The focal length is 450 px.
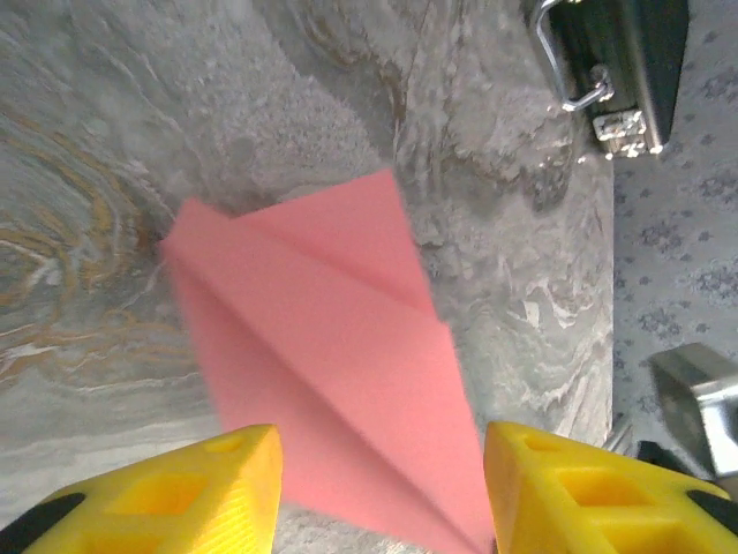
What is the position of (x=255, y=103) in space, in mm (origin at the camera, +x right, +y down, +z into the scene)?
(-47, -69, 179)

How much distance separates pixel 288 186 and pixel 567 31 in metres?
0.310

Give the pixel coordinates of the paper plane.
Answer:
[334,371]

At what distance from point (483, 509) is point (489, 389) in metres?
0.141

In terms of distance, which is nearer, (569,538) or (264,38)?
(569,538)

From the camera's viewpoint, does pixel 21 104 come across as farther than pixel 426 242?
No

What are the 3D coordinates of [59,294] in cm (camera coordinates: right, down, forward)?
(-9.4, 0.5, 13.4)

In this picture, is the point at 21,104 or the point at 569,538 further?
the point at 21,104

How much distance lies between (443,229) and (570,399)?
279 millimetres

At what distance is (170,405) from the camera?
6.28 inches

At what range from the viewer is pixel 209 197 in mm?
167

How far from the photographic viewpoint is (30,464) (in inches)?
5.14

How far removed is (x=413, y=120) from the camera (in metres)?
0.252

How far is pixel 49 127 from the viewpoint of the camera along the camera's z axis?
130mm

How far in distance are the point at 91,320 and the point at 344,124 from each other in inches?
5.34

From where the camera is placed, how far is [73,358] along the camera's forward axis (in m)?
0.137

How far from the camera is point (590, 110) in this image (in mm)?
429

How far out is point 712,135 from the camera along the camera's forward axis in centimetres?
51.2
